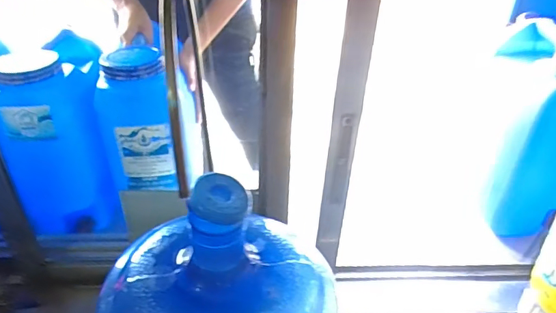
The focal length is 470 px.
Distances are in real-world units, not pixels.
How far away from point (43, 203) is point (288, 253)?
714mm

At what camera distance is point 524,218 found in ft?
3.491

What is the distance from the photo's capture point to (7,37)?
106.8cm

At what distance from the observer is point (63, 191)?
0.996 metres

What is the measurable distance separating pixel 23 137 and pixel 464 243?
3.431 ft

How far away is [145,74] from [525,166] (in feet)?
2.627

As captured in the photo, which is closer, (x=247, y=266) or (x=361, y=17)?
(x=247, y=266)

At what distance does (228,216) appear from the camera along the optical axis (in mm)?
411

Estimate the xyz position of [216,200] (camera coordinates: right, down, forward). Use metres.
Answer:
(-0.054, 0.039, 0.407)

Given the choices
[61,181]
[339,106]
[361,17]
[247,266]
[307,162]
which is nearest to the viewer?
[247,266]

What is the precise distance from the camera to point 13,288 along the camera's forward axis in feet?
2.994

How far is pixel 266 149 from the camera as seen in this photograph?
2.766 feet

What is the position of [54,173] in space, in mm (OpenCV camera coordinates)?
(-482, 37, 975)

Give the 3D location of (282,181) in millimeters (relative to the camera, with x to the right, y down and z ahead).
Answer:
(7, 47, 880)

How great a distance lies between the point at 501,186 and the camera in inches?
42.30

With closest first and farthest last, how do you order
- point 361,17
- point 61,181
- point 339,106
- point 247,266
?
point 247,266 < point 361,17 < point 339,106 < point 61,181

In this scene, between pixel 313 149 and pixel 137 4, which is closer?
pixel 313 149

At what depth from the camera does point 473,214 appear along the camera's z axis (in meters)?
1.182

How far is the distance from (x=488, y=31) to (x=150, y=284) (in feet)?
3.423

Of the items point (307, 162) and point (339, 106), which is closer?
point (339, 106)

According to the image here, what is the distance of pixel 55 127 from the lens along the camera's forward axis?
89.4cm

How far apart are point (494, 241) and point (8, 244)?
3.552ft

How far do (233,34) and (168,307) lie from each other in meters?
0.799
